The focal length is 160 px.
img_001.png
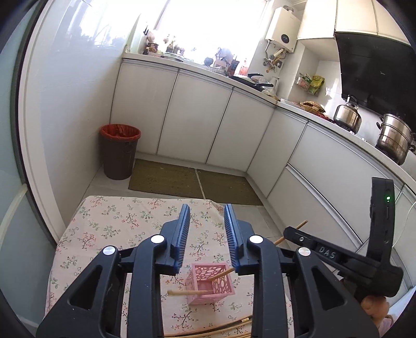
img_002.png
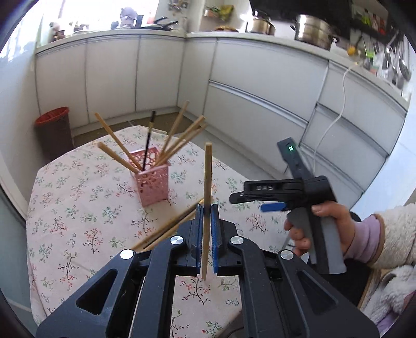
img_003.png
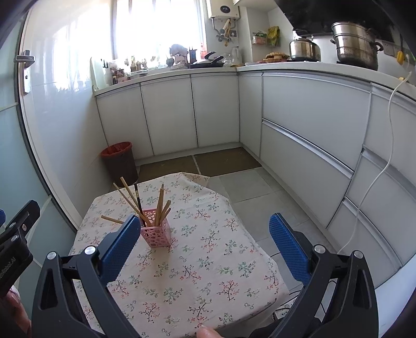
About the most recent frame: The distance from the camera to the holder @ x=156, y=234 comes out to 40.3 cm.
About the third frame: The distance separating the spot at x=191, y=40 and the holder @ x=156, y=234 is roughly 196.3 cm.
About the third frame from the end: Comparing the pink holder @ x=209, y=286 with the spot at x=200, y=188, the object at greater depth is the spot at x=200, y=188.
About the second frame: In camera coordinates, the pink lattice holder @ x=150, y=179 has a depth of 29.0 cm.
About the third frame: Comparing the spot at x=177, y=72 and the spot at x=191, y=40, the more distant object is the spot at x=191, y=40.
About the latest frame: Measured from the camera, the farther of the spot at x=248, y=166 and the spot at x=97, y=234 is the spot at x=248, y=166.
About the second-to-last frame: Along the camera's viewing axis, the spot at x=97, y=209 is 29.2 cm out.
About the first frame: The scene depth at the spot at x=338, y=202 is 59.4 cm.
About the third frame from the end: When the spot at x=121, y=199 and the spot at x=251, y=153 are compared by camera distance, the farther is the spot at x=251, y=153.
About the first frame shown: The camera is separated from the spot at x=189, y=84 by 95.2 cm.
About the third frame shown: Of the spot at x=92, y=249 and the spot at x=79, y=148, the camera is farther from the spot at x=79, y=148.
